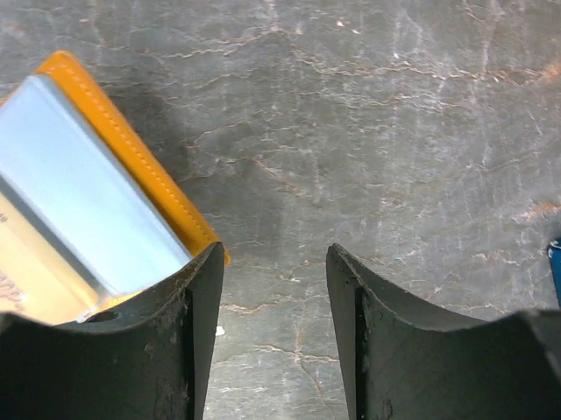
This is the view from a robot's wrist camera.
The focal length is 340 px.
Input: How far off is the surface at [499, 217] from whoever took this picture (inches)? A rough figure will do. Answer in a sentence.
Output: The distance between the lens and the surface at [499, 217] is 10 in.
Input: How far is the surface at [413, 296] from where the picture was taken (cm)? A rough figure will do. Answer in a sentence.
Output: Along the camera's viewing axis, the surface at [413, 296] is 9 cm out.
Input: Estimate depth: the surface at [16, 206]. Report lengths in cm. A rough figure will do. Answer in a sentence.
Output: Relative to the camera, the surface at [16, 206] sits at a depth of 15 cm.
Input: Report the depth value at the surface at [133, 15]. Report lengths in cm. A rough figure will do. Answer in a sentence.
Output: The surface at [133, 15] is at a depth of 17 cm.
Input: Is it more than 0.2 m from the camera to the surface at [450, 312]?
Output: No
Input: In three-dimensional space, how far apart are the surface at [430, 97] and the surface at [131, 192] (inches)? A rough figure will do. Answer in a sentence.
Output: A straight line from the surface at [430, 97] to the surface at [131, 192] would be 7 in long.
